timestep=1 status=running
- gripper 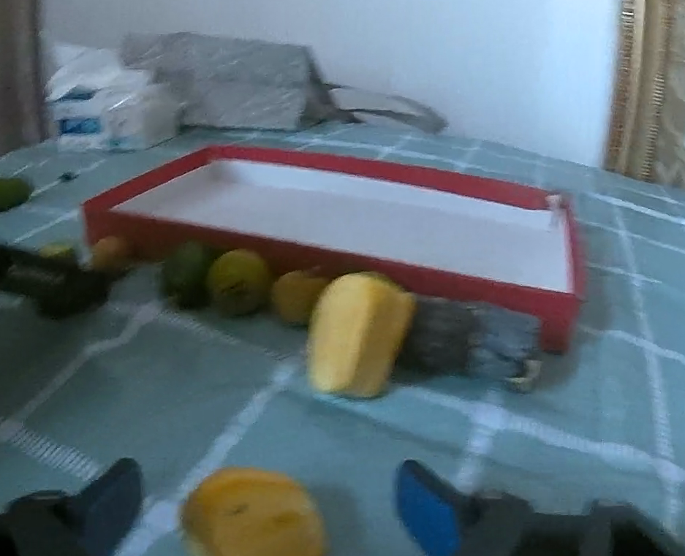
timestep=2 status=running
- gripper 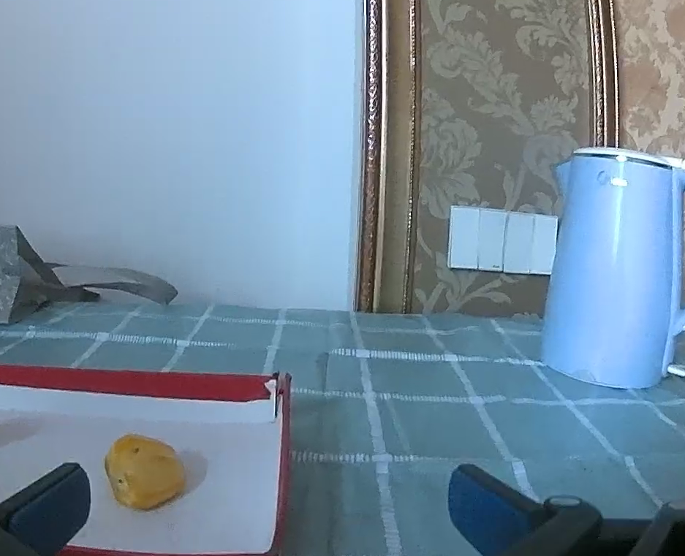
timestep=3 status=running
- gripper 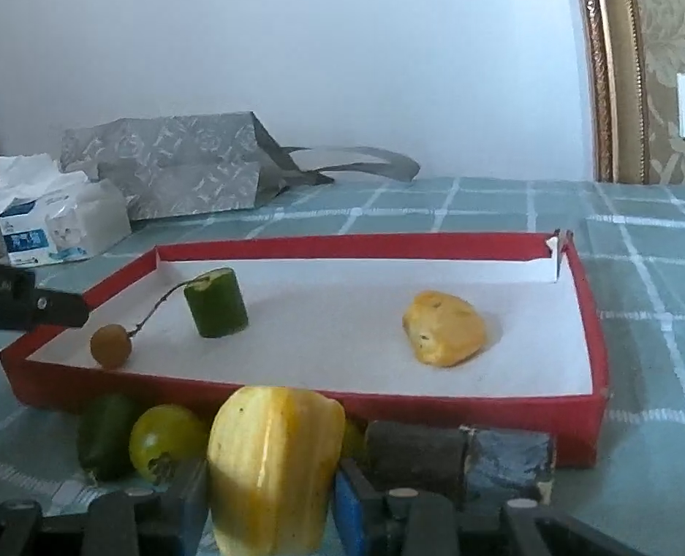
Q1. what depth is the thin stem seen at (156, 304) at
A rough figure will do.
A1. 40 centimeters

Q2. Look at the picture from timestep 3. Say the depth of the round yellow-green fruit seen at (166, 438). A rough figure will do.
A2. 20 centimeters

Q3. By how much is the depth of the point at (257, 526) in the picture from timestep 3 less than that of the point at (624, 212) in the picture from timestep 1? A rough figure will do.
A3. 41 centimeters

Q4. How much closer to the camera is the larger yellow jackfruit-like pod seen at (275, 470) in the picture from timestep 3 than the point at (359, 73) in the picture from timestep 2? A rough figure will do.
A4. 67 centimeters

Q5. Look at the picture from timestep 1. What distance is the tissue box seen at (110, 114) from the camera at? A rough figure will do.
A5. 60 centimeters

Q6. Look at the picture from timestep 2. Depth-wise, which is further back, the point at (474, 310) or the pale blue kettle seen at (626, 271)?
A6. the point at (474, 310)

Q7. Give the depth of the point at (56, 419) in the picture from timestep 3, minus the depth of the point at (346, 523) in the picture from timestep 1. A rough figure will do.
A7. 9 centimeters

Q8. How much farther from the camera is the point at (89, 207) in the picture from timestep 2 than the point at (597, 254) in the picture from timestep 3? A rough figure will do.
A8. 42 centimeters

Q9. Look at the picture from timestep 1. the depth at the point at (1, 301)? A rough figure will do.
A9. 29 centimeters

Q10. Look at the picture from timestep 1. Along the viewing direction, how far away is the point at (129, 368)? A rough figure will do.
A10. 24 centimeters

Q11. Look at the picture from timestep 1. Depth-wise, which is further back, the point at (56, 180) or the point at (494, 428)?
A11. the point at (56, 180)

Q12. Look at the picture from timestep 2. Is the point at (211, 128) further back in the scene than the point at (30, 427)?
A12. yes

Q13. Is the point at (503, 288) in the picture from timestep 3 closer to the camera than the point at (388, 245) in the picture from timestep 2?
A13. yes

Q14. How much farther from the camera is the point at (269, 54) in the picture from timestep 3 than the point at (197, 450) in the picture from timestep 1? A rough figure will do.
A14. 68 centimeters

